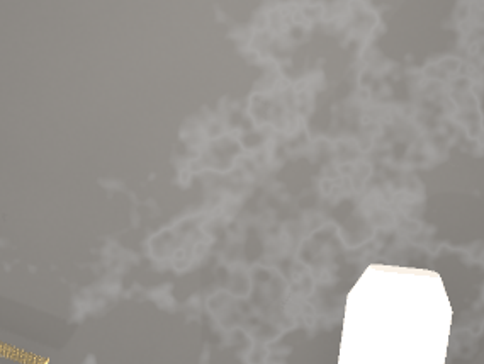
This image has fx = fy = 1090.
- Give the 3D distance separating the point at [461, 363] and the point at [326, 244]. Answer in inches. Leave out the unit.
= 1.3
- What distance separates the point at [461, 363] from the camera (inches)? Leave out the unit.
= 7.9
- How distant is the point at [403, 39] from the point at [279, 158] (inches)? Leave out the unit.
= 1.2
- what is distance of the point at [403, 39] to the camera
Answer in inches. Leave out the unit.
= 7.6
